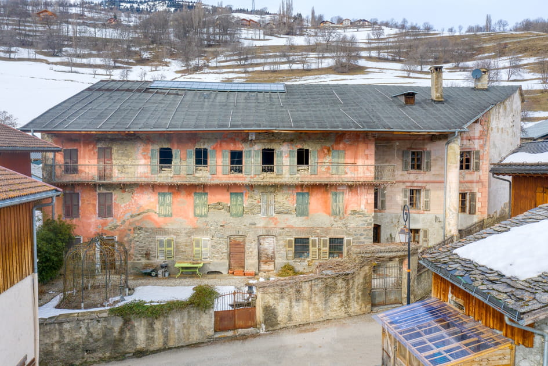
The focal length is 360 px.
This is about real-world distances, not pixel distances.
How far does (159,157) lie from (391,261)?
543 inches

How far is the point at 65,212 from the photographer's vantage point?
67.8 feet

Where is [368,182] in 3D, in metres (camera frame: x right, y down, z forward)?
(5.35, -0.02, 20.36)

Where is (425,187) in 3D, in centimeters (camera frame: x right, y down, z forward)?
(995, 28, 2356)

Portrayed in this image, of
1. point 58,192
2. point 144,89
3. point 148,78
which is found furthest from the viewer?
point 148,78

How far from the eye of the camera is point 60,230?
1862 cm

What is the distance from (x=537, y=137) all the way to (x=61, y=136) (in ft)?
80.0

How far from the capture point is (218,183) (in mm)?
20156

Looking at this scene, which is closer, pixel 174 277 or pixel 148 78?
pixel 174 277

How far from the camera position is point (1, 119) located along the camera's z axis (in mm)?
39031

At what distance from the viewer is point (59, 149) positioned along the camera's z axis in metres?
17.5

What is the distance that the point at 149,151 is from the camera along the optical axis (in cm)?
2069

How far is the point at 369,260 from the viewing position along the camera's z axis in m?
16.4

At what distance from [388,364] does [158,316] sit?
8.48 meters

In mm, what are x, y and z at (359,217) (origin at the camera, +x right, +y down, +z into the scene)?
(5012, 2015, 21000)

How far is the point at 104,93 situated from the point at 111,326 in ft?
55.2

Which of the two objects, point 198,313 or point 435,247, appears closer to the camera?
point 198,313

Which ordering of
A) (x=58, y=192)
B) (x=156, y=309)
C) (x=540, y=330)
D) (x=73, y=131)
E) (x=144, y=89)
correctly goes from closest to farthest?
(x=540, y=330)
(x=58, y=192)
(x=156, y=309)
(x=73, y=131)
(x=144, y=89)

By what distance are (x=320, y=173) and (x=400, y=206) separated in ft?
22.2

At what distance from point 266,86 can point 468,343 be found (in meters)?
23.5

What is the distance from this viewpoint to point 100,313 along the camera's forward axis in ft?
44.5

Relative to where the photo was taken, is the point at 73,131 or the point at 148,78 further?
the point at 148,78

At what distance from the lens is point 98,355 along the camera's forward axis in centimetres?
1343
